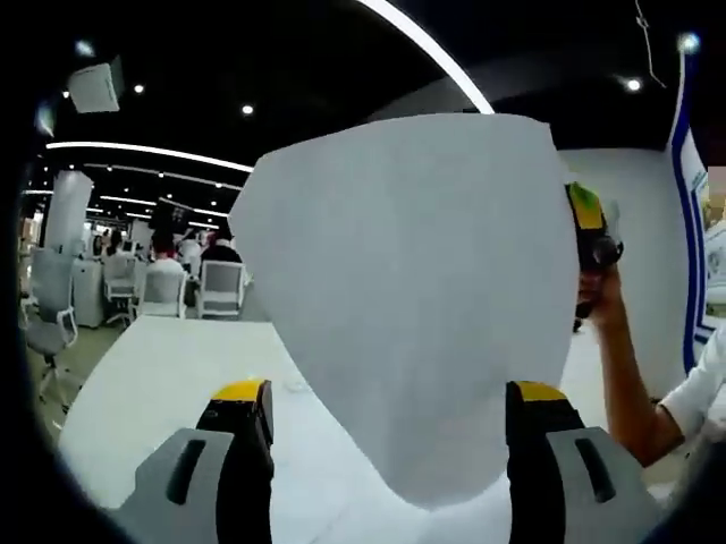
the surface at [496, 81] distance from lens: 157 cm
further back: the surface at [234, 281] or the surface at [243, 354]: the surface at [234, 281]
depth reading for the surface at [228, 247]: 200 cm
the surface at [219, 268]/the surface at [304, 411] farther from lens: the surface at [219, 268]
